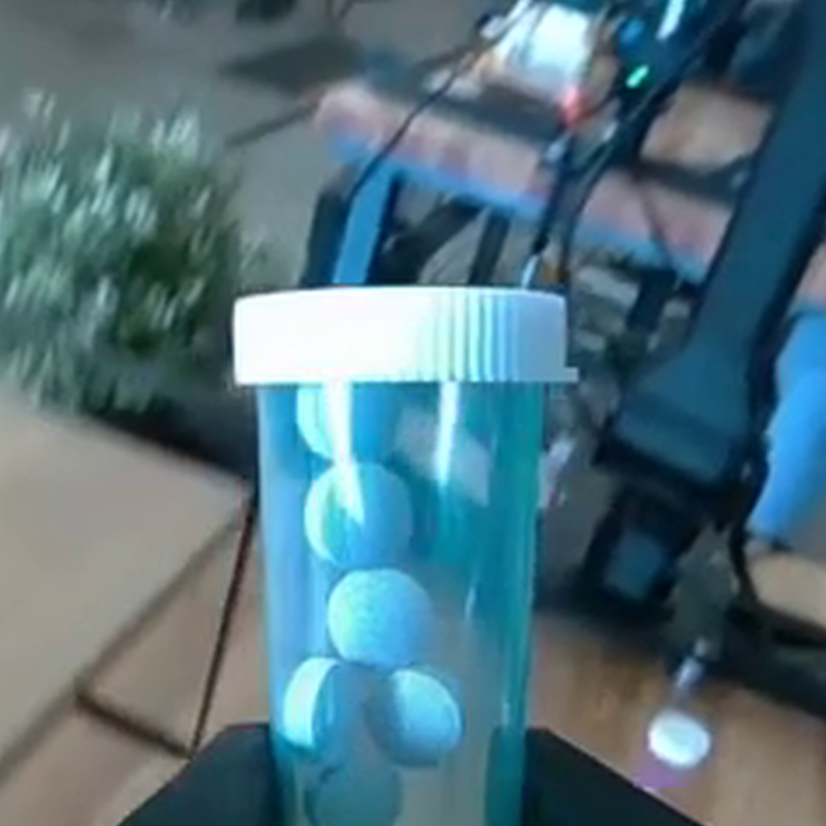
[request] I'm curious how long the white cap at (411, 334) is. [millimeters] A rough figure will do. Spell it out.
[reply] Twenty-seven millimetres
